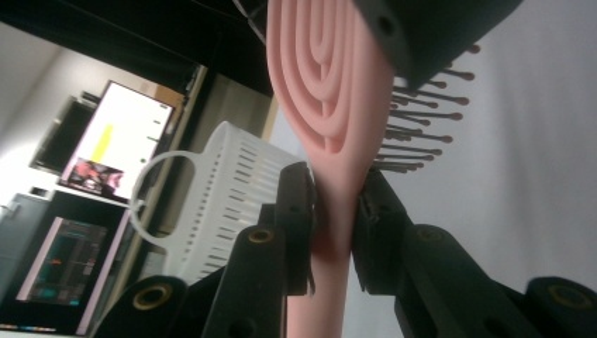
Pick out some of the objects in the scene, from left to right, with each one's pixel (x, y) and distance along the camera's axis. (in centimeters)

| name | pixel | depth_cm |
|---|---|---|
| computer monitor | [57, 286] | 138.0 |
| computer monitor | [127, 127] | 163.2 |
| white plastic basket | [237, 172] | 22.2 |

